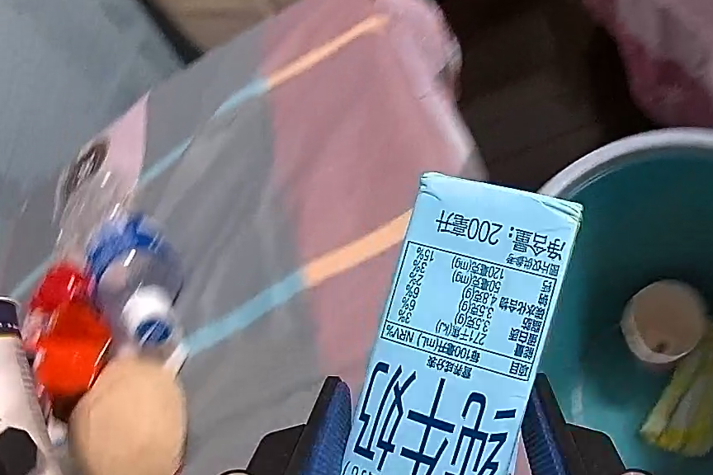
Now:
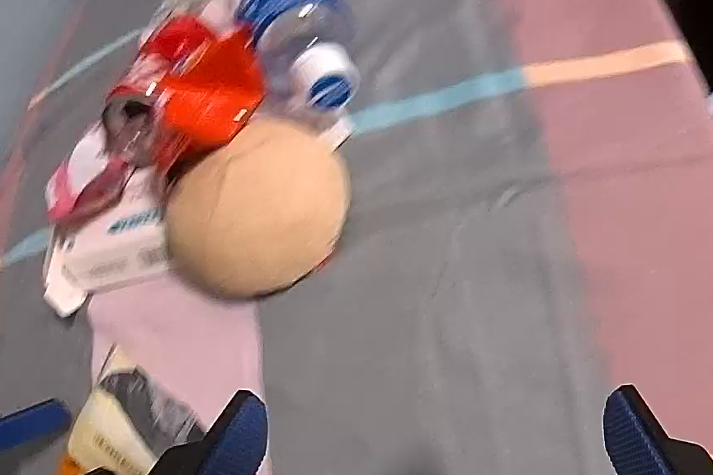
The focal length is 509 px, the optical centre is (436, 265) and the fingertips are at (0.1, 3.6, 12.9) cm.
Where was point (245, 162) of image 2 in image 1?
[102, 404]
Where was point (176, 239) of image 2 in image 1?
[74, 467]
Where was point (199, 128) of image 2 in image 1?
[65, 381]
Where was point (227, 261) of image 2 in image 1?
out of view
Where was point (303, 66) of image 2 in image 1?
[128, 314]
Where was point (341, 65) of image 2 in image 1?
[156, 307]
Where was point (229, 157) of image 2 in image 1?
[91, 401]
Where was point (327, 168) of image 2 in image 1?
[163, 396]
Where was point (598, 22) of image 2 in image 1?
[369, 195]
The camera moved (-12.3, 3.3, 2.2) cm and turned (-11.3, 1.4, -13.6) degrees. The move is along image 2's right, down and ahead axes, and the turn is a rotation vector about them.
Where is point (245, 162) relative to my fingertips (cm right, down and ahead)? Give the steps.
Same point in image 1: (102, 404)
Lens distortion: too large to triangulate
Depth ≈ 22.3 cm
Right of the camera ≈ -8.9 cm
Down from the camera ≈ -4.8 cm
From the fingertips = (right, down, depth) - fingertips = (-8.9, -4.8, 22.3) - (0.1, 3.6, 12.9) = (-9.0, -8.4, 9.4) cm
Between the fingers? no
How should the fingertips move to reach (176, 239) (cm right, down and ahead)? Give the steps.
Same point in image 1: (74, 467)
Lens distortion: too large to triangulate
Depth ≈ 22.8 cm
Right of the camera ≈ -12.9 cm
Down from the camera ≈ -1.3 cm
From the fingertips = (right, down, depth) - fingertips = (-12.9, -1.3, 22.8) - (0.1, 3.6, 12.9) = (-13.0, -4.9, 9.9) cm
Between the fingers? no
